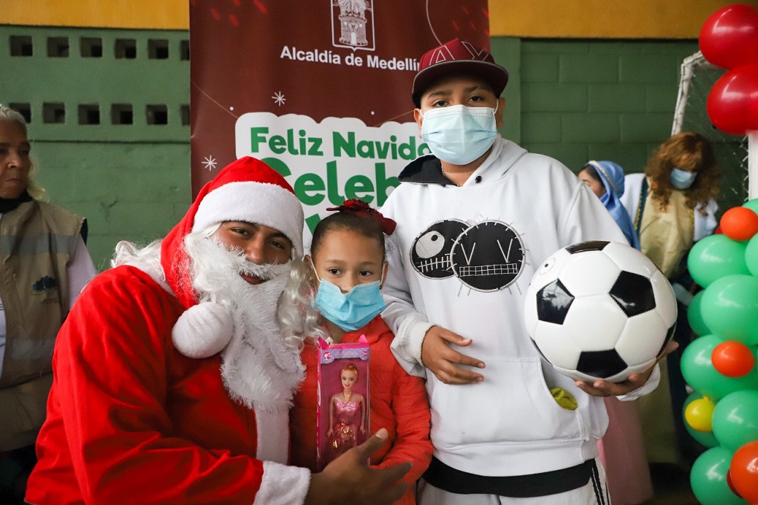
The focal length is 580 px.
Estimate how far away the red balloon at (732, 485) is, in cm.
248.0
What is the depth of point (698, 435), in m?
2.875
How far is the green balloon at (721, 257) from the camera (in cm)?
263.9
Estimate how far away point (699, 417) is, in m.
2.771
